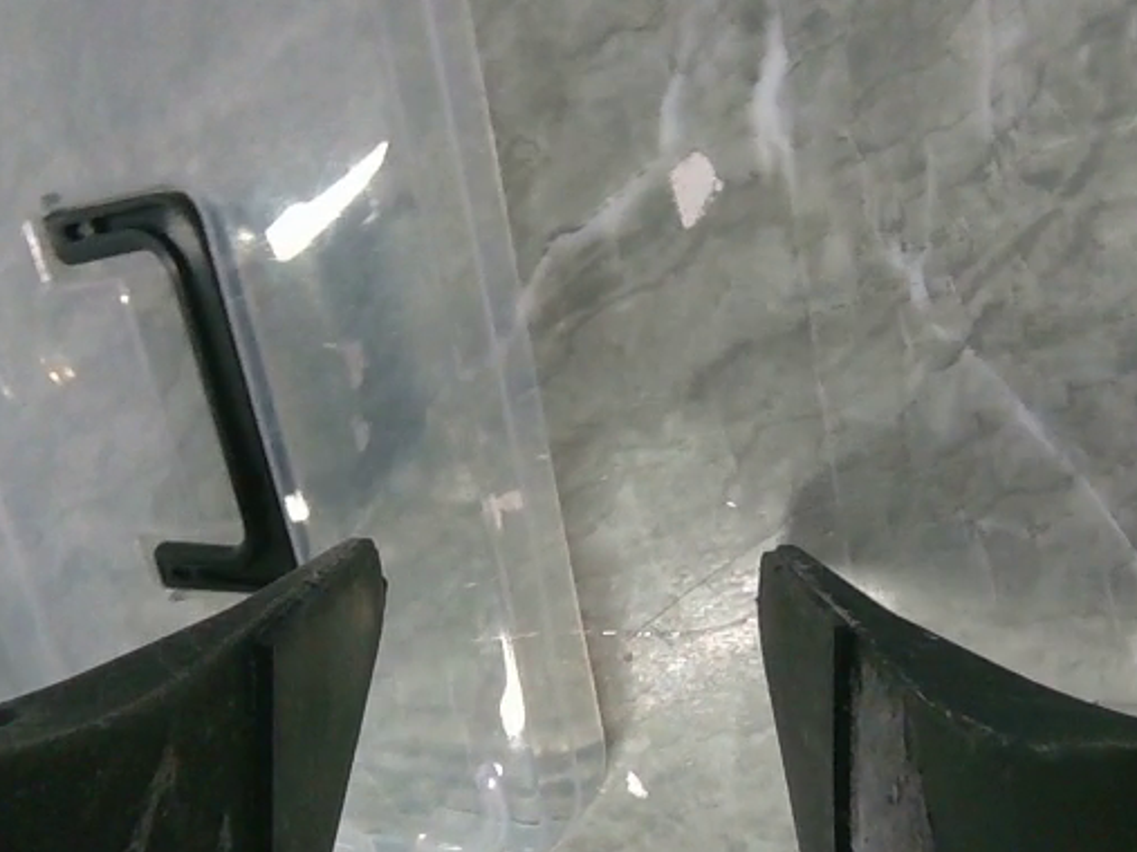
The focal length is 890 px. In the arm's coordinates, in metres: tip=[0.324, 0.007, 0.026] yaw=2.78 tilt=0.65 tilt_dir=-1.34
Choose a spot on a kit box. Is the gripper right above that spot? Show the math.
Kit box: pixel (319, 256)
Going straight down, the gripper lands at: (627, 508)
Error right in the image ~ -0.064 m
Error up in the image ~ 0.043 m
Image right, in the arm's axes = (cos(yaw), sin(yaw)) = (cos(2.78), sin(2.78)) = (-0.935, 0.354)
Image up, in the arm's axes = (-sin(yaw), cos(yaw)) = (-0.354, -0.935)
Move = error right * image right + error up * image up = -0.064 * (-0.935, 0.354) + 0.043 * (-0.354, -0.935) = (0.045, -0.063) m
Goal = tip + move = (0.324, 0.007) + (0.045, -0.063) = (0.369, -0.056) m
Length of the move = sqrt(0.045**2 + (-0.063)**2) = 0.077 m
Lined up (within 0.02 m)? 0.077 >= 0.02, so no
